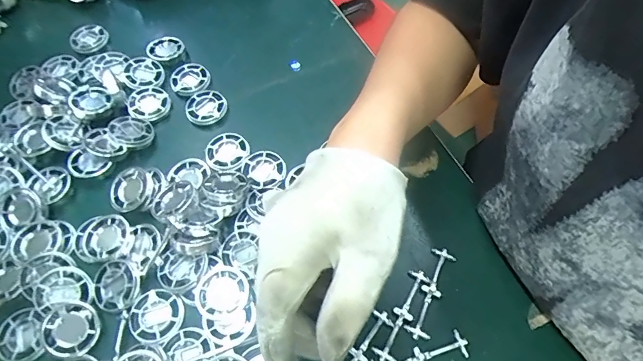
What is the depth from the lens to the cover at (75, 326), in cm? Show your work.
Edges: (41, 329), (101, 329)
Real span parallel to the image plane ≈ 4.4 cm
Span in the image = 101 - 41 = 60 px
Focal length ≈ 420 px
Distance = focal length · real span / span in the image = 420 · 4.4 / 60 = 30.8 cm
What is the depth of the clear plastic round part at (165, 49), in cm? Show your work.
Edges: (147, 54), (183, 42)
Real span parallel to the image plane ≈ 4.2 cm
Span in the image = √((183 - 147)² + (54 - 42)²) = 38 px
Distance = focal length · real span / span in the image = 420 · 4.2 / 38 = 46.4 cm
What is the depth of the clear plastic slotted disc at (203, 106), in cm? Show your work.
Edges: (184, 108), (228, 108)
Real span parallel to the image plane ≈ 4.3 cm
Span in the image = 228 - 184 = 44 px
Distance = focal length · real span / span in the image = 420 · 4.3 / 44 = 41.0 cm
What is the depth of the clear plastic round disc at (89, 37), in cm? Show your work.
Edges: (69, 39), (109, 38)
Real span parallel to the image plane ≈ 4.6 cm
Span in the image = √((109 - 69)² + (39 - 38)²) = 40 px
Distance = focal length · real span / span in the image = 420 · 4.6 / 40 = 48.3 cm
